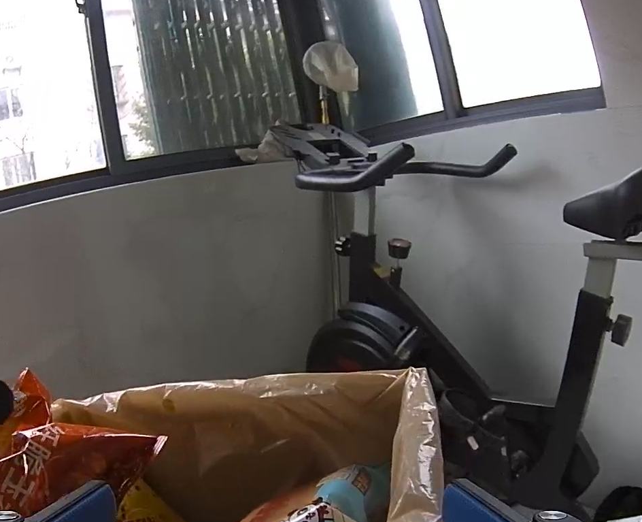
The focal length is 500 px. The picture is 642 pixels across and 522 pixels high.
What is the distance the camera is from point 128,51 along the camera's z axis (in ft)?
4.791

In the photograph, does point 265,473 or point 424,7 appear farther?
point 424,7

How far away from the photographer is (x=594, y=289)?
79.8 cm

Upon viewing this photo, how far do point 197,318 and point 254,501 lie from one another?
105.5 cm

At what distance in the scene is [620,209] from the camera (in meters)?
0.674

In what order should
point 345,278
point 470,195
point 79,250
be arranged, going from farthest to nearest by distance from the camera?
point 345,278 → point 470,195 → point 79,250

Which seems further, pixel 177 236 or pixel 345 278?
pixel 345 278

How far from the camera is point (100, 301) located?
117.3 cm

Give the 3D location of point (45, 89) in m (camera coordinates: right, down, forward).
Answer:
(-0.759, -0.529, 1.259)

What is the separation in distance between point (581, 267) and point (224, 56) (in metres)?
1.355

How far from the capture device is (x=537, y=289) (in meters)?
1.168

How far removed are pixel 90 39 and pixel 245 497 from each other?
1.446 meters

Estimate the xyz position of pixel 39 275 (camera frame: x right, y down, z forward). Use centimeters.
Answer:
(-65.7, 1.1, 107.8)

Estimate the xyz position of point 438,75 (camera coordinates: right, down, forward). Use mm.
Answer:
(348, -562, 1431)

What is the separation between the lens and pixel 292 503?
25.9cm

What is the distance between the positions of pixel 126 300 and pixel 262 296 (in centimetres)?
40.9

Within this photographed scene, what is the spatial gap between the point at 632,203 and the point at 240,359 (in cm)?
109.2

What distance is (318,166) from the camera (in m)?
1.141

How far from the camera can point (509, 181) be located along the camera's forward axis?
1.182 meters

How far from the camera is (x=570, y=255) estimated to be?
1087 mm

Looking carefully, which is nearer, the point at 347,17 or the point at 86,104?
the point at 86,104

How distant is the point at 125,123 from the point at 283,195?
0.527m

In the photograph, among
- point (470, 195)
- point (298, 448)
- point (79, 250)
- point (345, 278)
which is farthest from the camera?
point (345, 278)
